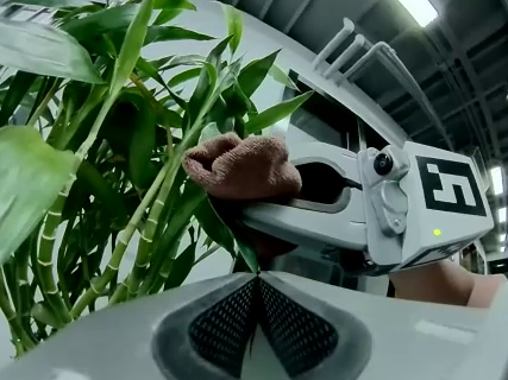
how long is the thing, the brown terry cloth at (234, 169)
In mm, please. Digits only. 69
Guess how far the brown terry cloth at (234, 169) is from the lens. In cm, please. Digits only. 9.8
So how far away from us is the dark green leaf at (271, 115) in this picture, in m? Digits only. 0.340
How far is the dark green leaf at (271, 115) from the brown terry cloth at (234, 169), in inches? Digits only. 10.9
